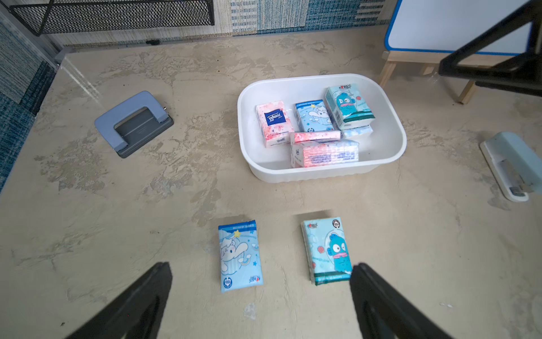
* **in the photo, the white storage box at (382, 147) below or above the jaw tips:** above
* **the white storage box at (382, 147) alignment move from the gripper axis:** right 19.8 cm; down 3.0 cm
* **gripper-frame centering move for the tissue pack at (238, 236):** left 3.1 cm; down 10.1 cm
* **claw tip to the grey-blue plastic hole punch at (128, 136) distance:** 33.8 cm
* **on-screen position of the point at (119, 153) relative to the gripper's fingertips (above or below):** above
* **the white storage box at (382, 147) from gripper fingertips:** 30.2 cm
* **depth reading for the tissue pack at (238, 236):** 24.6 cm
